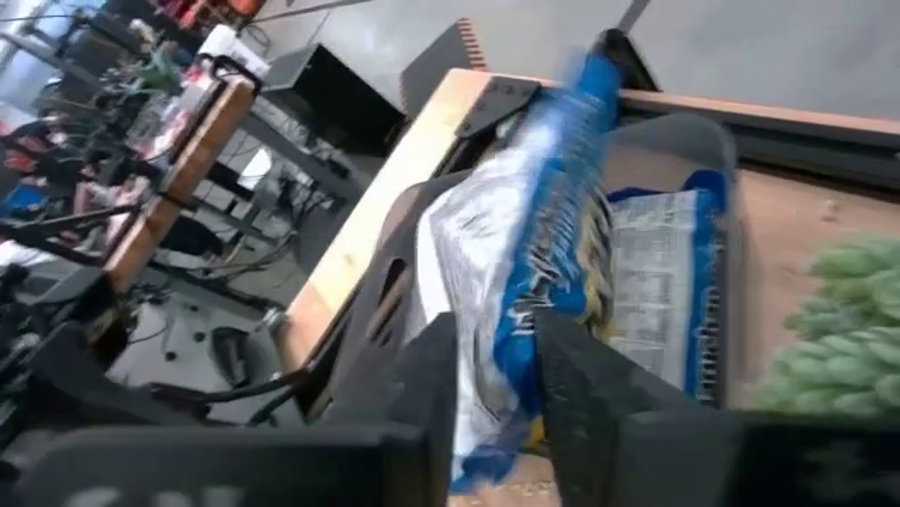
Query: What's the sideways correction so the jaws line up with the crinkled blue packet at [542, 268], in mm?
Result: 12 right
